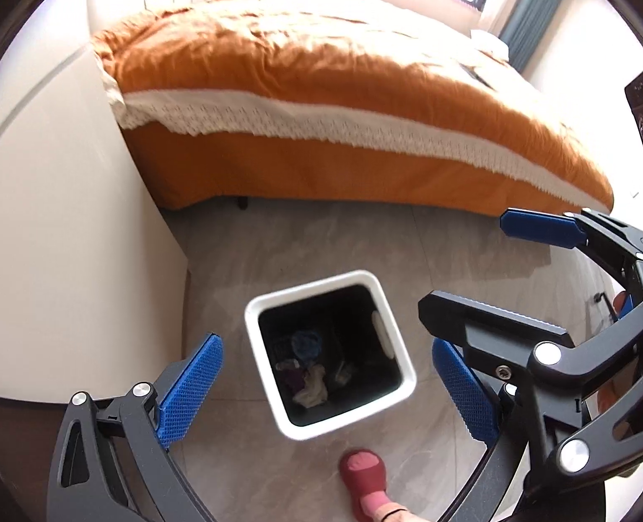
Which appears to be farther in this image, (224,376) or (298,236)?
(298,236)

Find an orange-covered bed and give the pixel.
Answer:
[325,91]

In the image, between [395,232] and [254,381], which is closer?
[254,381]

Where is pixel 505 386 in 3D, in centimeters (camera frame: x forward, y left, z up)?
(6.1, -6.1, -4.1)

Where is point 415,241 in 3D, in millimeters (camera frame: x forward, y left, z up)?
(808, -309, 66)

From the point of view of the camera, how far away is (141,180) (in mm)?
316

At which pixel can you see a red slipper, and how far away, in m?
[364,476], 0.441 m

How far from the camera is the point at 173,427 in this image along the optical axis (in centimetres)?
6.0

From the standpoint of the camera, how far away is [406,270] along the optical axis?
2.475 ft

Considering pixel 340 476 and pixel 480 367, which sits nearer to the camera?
pixel 480 367

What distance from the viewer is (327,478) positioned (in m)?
0.468

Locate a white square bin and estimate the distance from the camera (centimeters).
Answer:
(391, 394), 32.1 centimeters

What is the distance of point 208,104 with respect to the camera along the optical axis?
1.158ft

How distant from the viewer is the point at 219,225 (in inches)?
28.44

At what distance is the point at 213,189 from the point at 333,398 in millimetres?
560

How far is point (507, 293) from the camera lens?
30.86 inches

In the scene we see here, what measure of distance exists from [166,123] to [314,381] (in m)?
0.583

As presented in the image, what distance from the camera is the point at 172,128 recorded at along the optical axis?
14.15 inches

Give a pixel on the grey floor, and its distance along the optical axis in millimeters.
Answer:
(470,258), 818 millimeters

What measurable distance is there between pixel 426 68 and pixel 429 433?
34.71 inches

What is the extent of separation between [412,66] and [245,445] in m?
0.898
